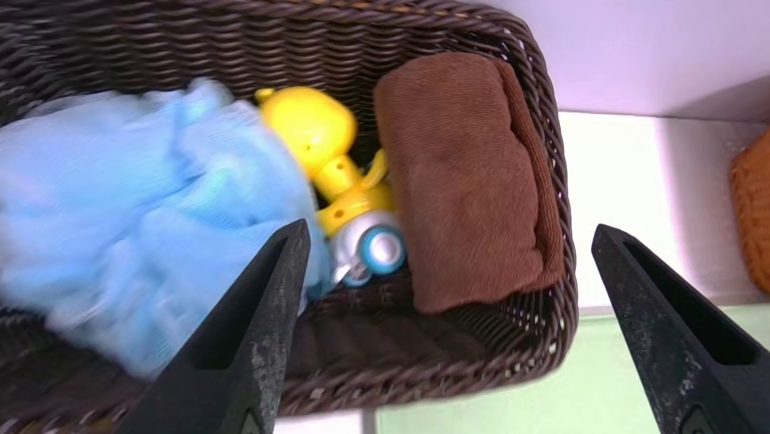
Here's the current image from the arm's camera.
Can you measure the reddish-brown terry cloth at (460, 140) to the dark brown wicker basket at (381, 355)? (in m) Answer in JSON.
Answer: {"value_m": 0.113}
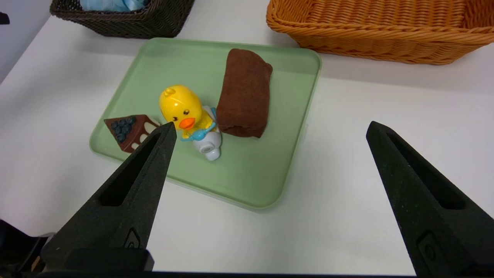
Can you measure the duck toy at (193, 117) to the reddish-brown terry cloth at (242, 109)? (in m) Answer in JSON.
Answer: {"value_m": 0.066}
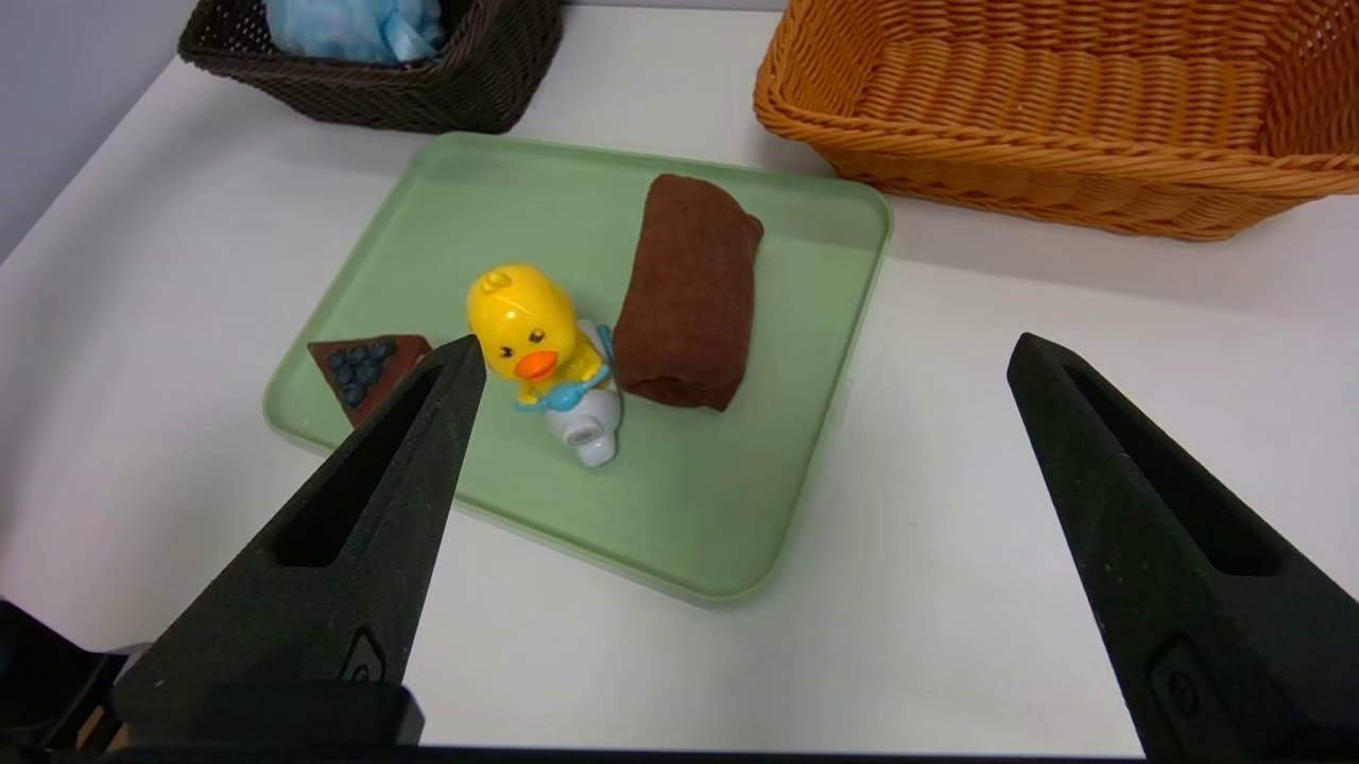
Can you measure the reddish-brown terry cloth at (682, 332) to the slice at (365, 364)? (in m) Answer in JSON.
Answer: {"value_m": 0.200}
